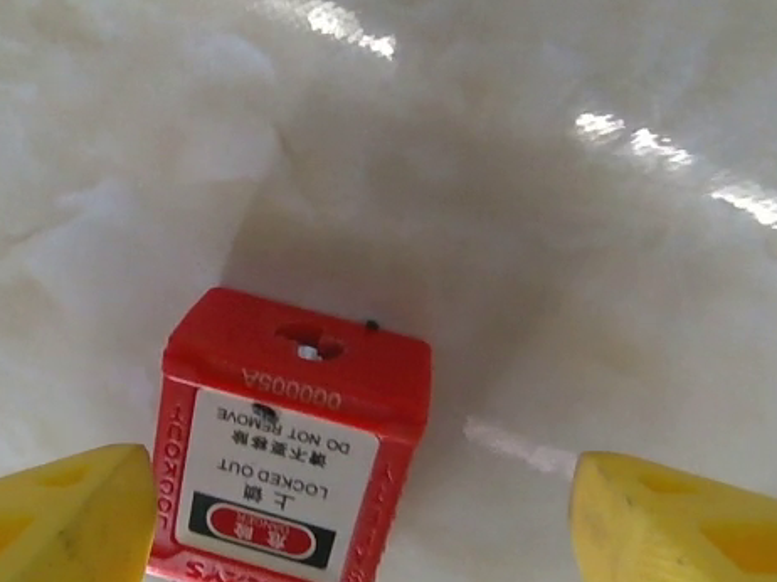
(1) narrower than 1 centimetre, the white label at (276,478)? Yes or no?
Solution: No
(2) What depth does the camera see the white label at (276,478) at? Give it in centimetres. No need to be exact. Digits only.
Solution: 10
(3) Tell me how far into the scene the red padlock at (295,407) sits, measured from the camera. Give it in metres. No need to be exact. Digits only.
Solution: 0.09
